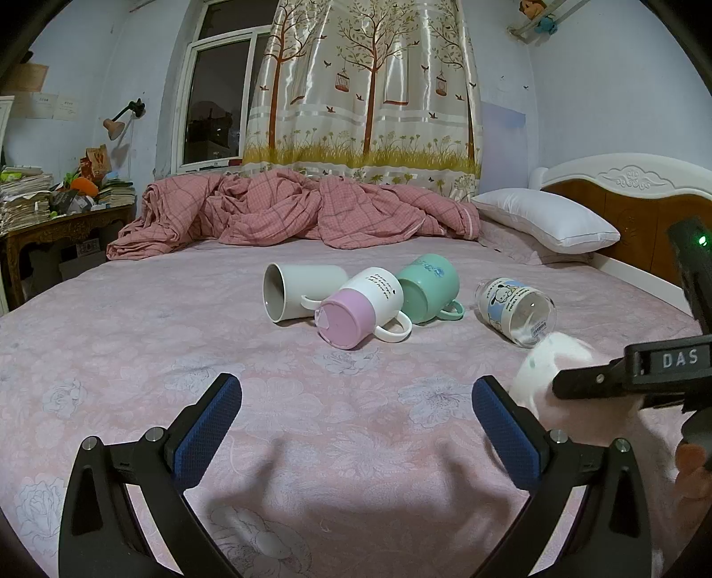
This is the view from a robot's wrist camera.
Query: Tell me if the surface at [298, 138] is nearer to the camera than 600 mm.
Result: No.
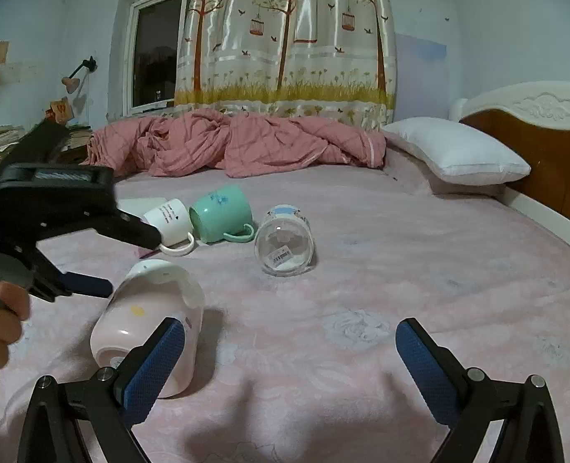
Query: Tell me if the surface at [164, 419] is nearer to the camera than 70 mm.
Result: No.
